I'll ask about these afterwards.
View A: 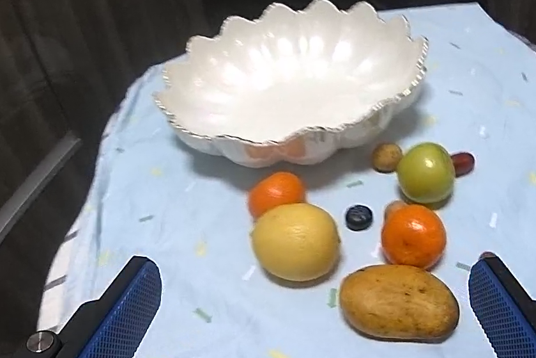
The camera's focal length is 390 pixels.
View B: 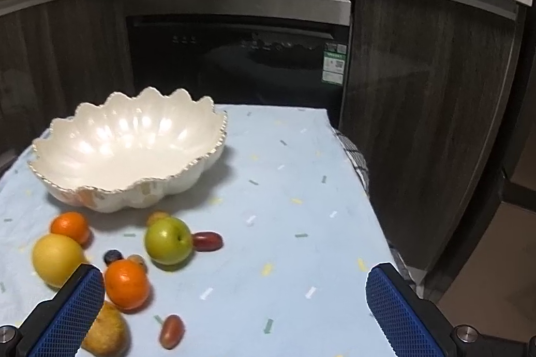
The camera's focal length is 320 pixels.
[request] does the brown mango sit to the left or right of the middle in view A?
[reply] right
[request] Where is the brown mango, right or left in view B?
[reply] left
